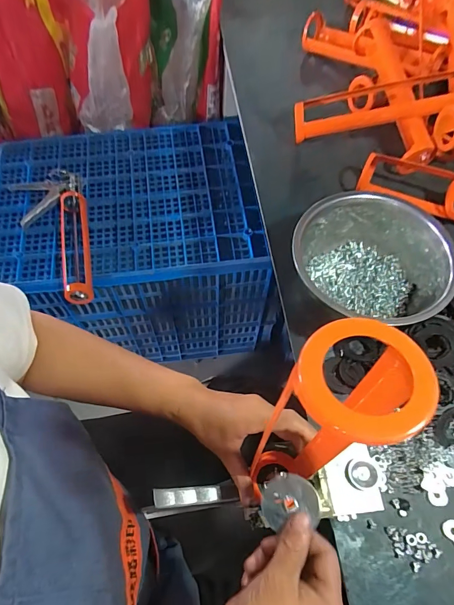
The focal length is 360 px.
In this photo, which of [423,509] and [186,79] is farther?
[186,79]

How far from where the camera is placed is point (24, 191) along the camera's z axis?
86.5 cm

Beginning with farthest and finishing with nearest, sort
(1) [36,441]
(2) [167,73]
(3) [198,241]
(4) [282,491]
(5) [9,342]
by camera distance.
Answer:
(2) [167,73], (3) [198,241], (5) [9,342], (4) [282,491], (1) [36,441]

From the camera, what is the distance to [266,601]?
0.722 ft

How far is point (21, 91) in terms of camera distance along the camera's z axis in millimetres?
1006

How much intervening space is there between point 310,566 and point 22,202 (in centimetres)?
91.6

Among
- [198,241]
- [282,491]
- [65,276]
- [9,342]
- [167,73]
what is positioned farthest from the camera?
[167,73]

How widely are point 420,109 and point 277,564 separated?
62.1cm

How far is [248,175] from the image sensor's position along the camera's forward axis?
90.0 cm

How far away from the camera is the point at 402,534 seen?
33.6cm

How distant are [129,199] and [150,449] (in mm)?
587

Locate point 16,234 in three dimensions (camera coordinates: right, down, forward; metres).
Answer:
(-0.462, -0.136, 0.808)

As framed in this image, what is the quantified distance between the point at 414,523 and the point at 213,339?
0.712 m

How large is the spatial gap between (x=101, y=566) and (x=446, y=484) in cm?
35.1

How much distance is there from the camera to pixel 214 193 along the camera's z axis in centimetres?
88.9

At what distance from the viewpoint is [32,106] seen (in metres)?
1.026

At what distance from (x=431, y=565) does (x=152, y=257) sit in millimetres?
677

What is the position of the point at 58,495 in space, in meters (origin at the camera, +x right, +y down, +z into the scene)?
(-0.120, 0.138, 0.228)

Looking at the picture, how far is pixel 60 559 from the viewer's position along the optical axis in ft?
0.684

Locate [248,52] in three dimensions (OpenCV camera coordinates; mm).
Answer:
(38, -504, 881)

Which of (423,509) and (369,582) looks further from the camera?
(423,509)

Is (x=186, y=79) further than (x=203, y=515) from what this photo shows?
Yes

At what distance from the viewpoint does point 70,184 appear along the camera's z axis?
0.841 m
